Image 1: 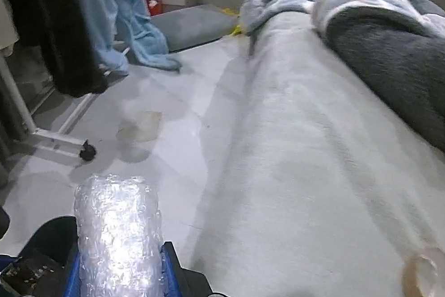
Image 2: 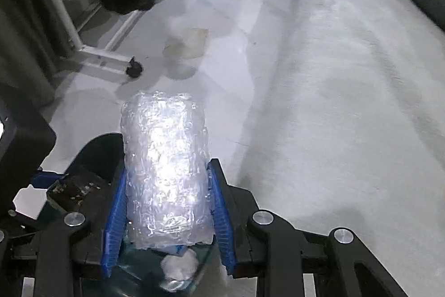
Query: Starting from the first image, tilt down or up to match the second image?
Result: down
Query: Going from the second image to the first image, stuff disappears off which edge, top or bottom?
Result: bottom
